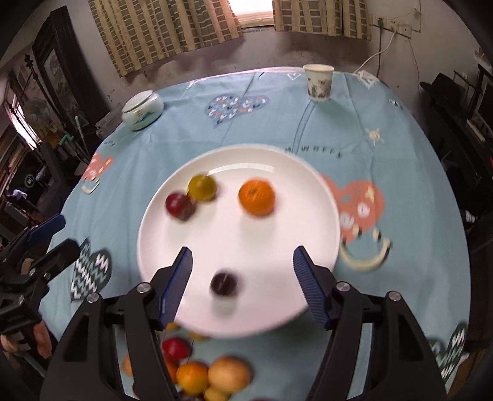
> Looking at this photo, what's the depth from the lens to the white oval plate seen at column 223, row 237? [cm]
24.0
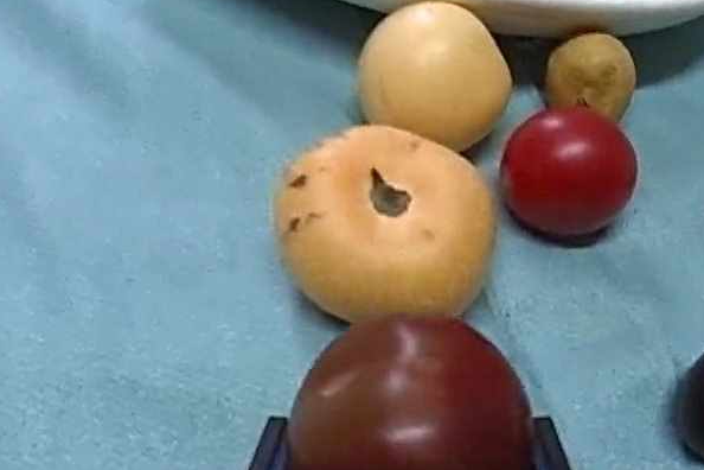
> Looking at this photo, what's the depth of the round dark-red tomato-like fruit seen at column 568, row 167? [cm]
16.1
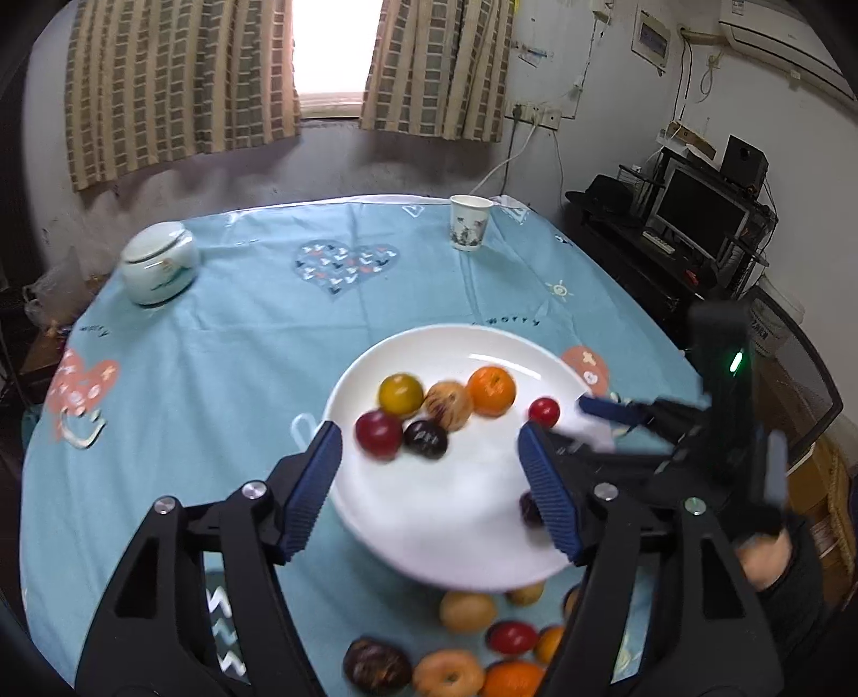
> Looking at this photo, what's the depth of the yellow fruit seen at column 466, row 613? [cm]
15.6
